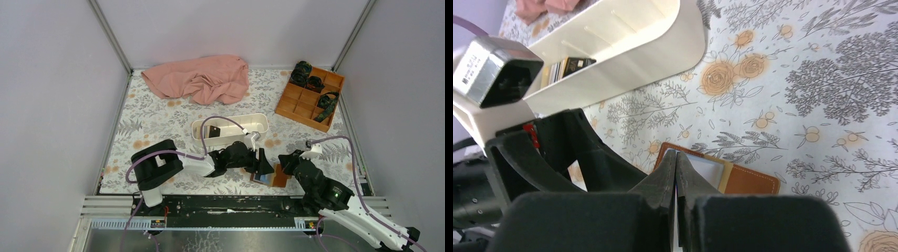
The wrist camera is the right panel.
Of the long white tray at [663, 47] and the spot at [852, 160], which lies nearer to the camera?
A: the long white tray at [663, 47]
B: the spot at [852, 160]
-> B
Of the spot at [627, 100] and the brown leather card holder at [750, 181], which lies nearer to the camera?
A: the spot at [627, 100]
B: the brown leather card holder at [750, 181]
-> B
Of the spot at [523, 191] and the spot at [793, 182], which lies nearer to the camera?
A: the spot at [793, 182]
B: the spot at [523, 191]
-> B
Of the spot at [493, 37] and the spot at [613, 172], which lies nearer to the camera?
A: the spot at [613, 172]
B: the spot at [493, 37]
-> B
